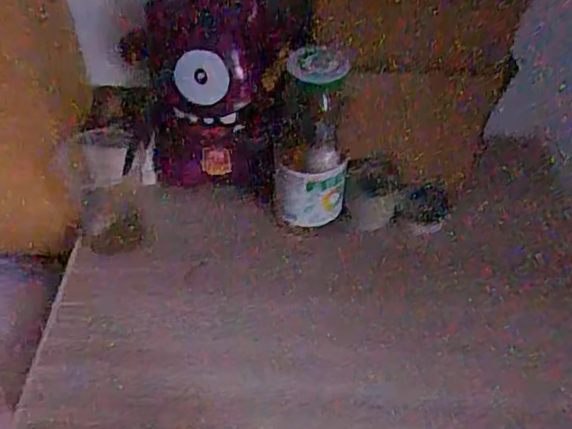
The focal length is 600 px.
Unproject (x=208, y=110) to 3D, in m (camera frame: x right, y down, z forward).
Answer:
(-0.061, -0.081, 0.472)

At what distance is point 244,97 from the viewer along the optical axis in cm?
45.6

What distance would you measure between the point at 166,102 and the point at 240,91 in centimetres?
6.2

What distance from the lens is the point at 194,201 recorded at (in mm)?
545

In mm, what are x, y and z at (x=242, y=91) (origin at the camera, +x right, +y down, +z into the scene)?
(-32, -92, 449)

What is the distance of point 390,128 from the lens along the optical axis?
0.469 metres

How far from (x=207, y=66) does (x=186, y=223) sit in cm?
16.8

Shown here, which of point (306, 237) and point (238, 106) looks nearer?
point (238, 106)

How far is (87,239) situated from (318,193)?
0.668ft

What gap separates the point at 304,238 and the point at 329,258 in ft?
0.110

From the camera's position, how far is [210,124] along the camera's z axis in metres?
0.481

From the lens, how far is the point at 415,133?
49.5 cm

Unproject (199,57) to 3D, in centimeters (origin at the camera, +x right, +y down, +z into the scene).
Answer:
(-6.2, -11.4, 43.6)

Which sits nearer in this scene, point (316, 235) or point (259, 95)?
point (259, 95)

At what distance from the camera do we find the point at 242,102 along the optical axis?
46.1 centimetres

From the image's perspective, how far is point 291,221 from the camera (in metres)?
0.511

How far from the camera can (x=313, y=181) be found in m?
0.478

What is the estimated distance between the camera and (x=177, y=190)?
534 millimetres

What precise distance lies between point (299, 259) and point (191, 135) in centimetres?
14.9

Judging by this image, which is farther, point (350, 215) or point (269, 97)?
point (350, 215)

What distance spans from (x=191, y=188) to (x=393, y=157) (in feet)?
0.593
